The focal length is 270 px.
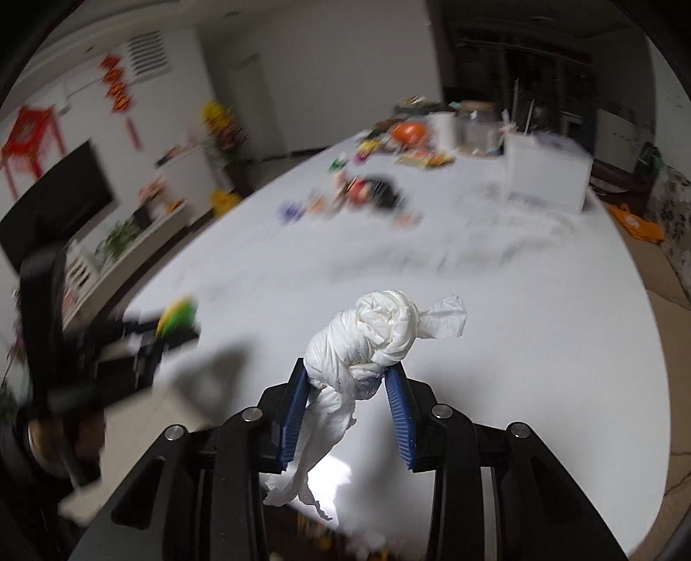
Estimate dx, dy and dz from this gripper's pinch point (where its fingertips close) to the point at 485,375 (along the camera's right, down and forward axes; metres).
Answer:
(0.112, 0.026, 0.060)

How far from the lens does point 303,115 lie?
309.5cm

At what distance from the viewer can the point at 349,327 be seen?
10.9 cm

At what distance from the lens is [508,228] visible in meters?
0.315

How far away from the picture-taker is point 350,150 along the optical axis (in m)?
0.717

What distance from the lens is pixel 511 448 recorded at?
54 mm

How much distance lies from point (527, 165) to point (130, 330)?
57.0 centimetres

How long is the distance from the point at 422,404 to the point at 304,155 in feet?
13.982

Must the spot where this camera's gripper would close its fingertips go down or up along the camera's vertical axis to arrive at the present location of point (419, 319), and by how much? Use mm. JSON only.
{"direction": "up", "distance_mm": 27}

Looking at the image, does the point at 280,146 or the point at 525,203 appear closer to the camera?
the point at 525,203

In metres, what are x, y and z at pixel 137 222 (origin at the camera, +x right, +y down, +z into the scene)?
(-1.931, -0.710, 1.800)

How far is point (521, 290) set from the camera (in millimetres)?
240

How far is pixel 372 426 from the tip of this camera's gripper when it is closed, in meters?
0.082

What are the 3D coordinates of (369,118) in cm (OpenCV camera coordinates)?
(28.0, -229.8, 281.1)

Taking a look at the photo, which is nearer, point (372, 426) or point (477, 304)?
point (372, 426)

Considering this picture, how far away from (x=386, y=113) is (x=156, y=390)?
349.1 centimetres

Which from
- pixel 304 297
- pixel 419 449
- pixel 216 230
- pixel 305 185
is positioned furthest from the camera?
pixel 305 185

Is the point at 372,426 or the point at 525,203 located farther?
the point at 525,203

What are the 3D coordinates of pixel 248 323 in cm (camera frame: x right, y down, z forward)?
(-11.2, 2.8, 28.4)

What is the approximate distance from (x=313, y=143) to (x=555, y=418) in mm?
4112

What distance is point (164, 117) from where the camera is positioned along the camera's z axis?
1.705 metres

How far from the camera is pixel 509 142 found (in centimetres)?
31.6

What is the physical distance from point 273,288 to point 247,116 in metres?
4.502

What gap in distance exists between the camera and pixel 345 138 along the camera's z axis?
3.165m

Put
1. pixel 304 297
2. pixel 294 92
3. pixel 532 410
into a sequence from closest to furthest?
1. pixel 532 410
2. pixel 304 297
3. pixel 294 92

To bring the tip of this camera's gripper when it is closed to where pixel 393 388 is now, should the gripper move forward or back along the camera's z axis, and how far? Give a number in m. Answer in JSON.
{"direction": "back", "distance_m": 0.030}

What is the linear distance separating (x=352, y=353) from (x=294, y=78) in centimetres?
404.9
